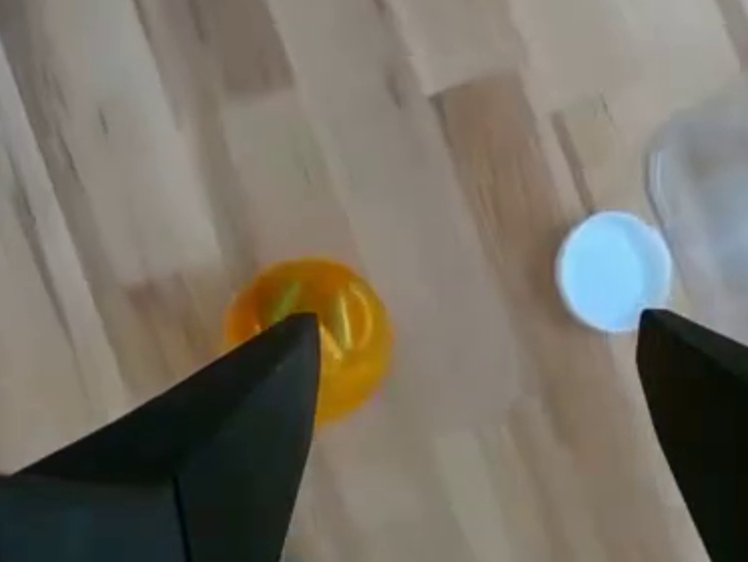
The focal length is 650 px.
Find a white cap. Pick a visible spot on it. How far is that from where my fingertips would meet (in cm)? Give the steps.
Where the fingertips would meet: at (491, 336), depth: about 10.9 cm
White cap: at (616, 257), depth: about 24.5 cm
Forward = object depth - fingertip depth = 24.5 - 10.9 = 13.6 cm
Right of the fingertips: about 6.0 cm
Down from the fingertips: about -0.6 cm
Total distance = sqrt(forward^2 + right^2 + down^2) = sqrt(13.6^2 + 6.0^2 + (-0.6)^2) = 14.9 cm
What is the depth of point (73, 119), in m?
0.210
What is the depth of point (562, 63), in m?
0.248
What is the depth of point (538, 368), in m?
0.235
